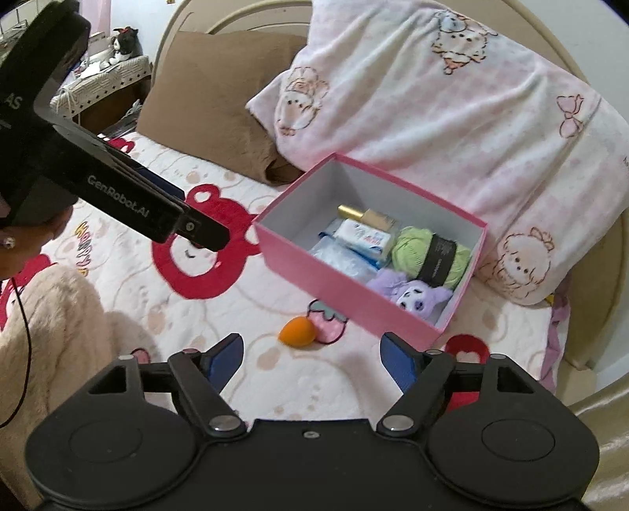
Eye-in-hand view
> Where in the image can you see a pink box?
(x=314, y=275)
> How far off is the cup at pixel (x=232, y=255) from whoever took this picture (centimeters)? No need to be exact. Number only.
not in the image
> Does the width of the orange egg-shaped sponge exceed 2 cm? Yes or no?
yes
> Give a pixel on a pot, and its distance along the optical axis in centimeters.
not in this picture
